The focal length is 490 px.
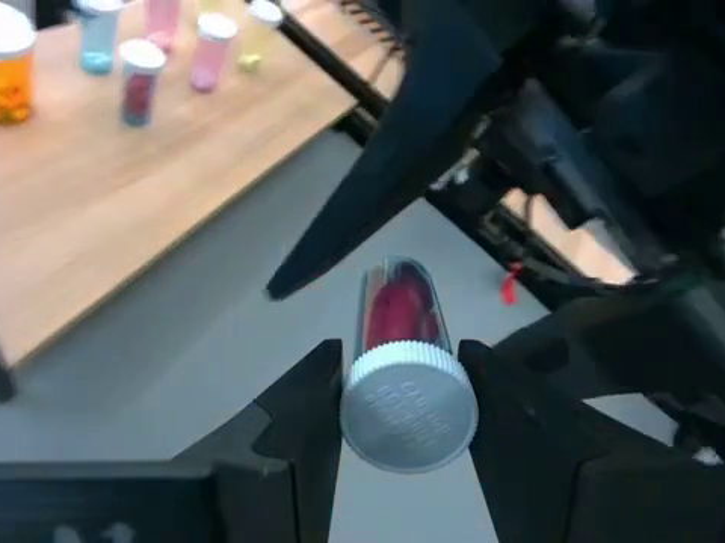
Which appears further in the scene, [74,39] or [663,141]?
[74,39]

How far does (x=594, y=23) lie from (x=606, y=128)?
0.02 m

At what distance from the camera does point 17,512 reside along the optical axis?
0.116ft

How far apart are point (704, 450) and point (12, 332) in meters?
0.65

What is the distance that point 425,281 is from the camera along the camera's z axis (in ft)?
0.43

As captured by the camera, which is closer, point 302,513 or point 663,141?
point 302,513

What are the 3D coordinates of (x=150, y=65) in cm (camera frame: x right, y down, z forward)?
(-14.6, -14.2, 33.5)

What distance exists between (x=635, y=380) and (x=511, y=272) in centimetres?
46.2

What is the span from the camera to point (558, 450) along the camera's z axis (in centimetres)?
6.3

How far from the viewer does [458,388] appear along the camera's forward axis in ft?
0.29

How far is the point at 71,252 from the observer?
0.31 metres

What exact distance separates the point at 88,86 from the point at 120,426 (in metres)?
0.26

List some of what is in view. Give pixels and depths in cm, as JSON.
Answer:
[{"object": "red vial", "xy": [402, 326], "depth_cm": 10.7}]

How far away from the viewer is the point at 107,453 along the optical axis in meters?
0.31

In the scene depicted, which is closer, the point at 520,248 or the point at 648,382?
the point at 648,382

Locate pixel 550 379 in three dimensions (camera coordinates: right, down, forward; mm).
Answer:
(45, 26, 116)

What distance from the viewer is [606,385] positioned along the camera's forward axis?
0.11 metres

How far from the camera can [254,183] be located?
16.51 inches
